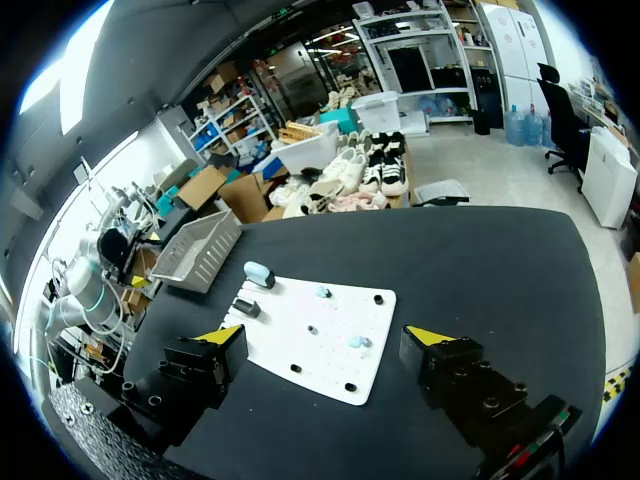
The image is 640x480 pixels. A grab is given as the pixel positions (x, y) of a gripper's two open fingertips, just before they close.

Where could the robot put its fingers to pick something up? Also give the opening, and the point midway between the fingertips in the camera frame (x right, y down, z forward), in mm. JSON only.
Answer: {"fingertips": [[307, 303], [343, 284]], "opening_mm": 61, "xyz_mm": [1, 66, 313]}

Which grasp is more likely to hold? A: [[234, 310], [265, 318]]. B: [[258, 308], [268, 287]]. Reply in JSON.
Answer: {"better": "A", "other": "finger_hits_object"}

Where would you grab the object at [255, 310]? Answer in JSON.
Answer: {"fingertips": [[241, 325], [257, 296]]}

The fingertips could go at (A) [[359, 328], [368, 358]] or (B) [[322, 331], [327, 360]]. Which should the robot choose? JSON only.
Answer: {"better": "A", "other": "misses"}

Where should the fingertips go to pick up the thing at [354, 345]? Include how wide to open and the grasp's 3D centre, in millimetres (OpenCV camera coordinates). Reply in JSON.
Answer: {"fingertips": [[360, 331], [363, 357]], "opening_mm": 35, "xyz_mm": [46, 115, 239]}

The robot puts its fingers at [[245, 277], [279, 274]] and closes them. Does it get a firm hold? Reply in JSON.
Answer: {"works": true}

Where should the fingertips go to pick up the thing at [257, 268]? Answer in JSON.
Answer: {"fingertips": [[257, 292], [266, 263]]}

